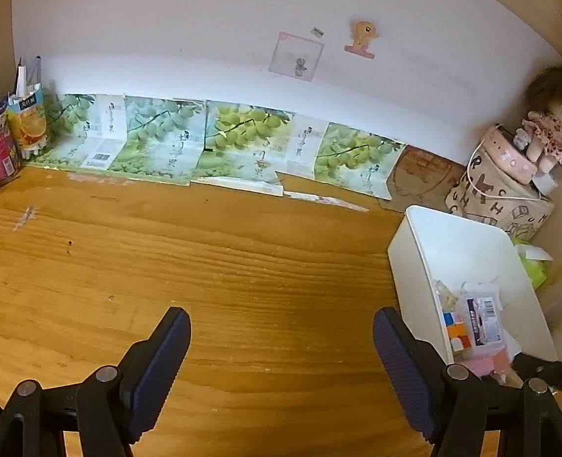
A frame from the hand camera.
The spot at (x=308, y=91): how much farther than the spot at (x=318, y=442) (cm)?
20.1 centimeters

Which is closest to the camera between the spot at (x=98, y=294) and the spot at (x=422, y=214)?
the spot at (x=98, y=294)

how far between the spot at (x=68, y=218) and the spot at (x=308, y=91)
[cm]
42.0 centimeters

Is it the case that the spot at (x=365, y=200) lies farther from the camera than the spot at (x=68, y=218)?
yes

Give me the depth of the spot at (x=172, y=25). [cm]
36.5 centimeters

